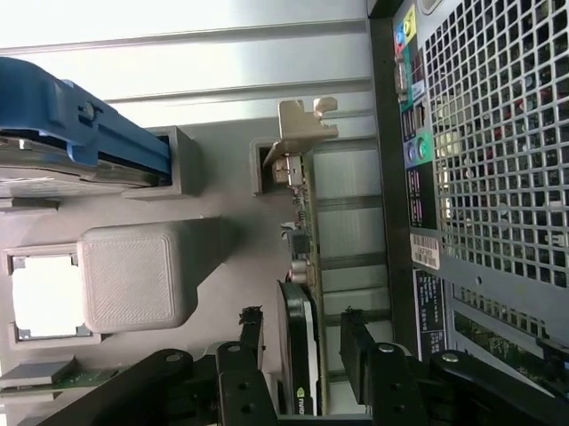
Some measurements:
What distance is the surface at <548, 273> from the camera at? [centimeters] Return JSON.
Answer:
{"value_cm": 11.0}
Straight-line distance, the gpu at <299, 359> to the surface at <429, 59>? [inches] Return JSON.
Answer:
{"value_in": 6.4}
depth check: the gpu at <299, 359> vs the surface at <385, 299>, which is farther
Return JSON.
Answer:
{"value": "surface at <385, 299>"}
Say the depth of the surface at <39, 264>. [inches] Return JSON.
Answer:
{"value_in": 8.5}
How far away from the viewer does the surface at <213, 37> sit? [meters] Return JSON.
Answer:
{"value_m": 0.234}
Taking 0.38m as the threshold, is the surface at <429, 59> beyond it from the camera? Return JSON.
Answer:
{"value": false}
